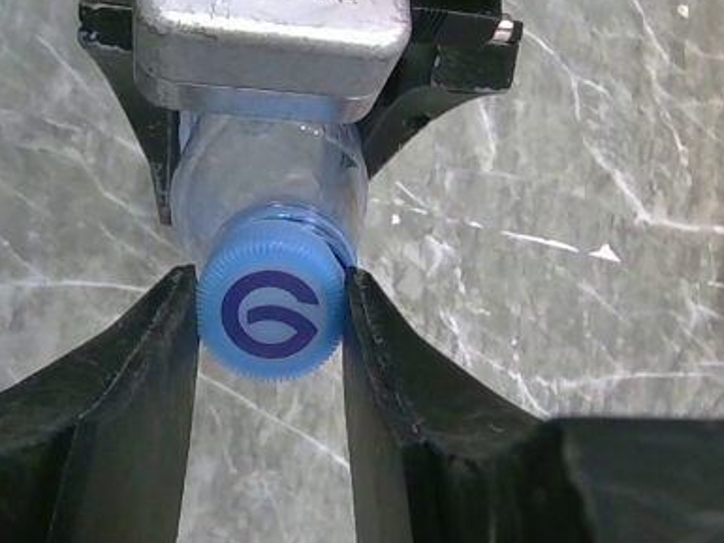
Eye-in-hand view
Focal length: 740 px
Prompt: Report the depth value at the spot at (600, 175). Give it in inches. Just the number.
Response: 20.1

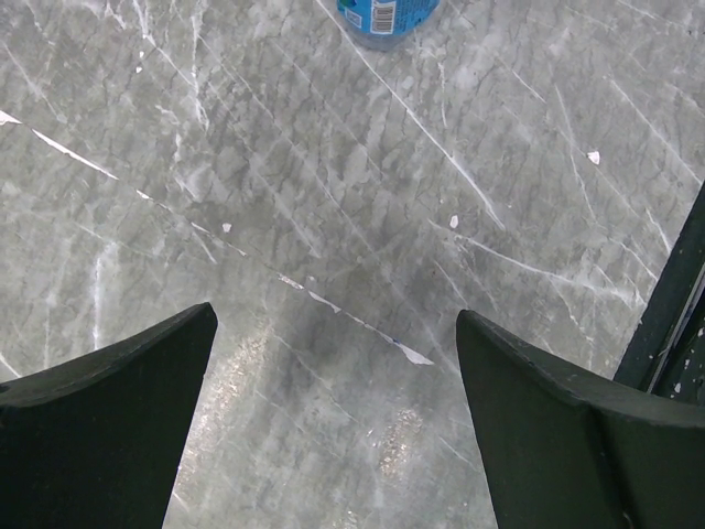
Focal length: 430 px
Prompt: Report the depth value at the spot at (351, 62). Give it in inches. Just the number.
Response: 11.3

